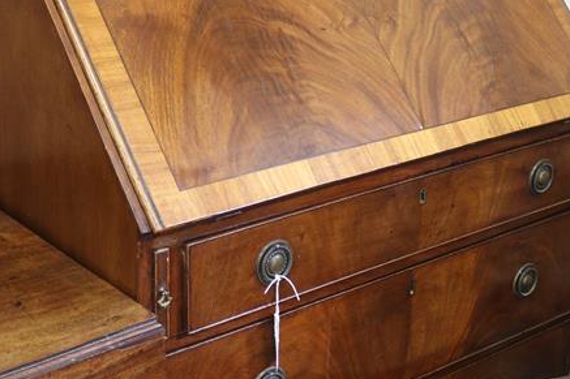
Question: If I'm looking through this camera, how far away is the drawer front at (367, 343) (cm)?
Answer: Around 304.4 centimeters

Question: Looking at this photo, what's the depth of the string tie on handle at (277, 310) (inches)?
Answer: Around 111.4 inches

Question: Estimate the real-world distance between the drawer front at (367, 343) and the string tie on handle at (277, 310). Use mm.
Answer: Around 272 millimeters

